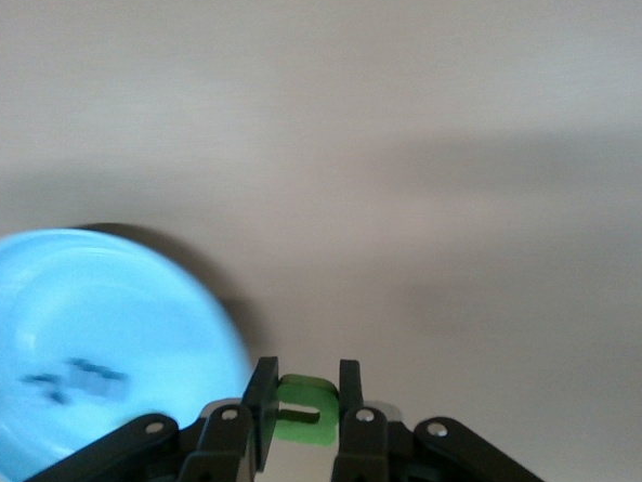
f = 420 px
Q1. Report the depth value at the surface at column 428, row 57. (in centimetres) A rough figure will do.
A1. Maybe 23 centimetres.

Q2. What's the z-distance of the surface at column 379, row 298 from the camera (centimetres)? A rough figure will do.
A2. I'd say 26 centimetres.

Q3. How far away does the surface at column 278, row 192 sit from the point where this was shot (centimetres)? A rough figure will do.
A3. It's roughly 25 centimetres from the lens.

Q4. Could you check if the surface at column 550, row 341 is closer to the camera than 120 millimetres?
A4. Nope

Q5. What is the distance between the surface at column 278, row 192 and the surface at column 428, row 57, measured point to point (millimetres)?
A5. About 113 millimetres apart.

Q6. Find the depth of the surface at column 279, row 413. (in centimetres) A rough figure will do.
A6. About 15 centimetres from the camera.

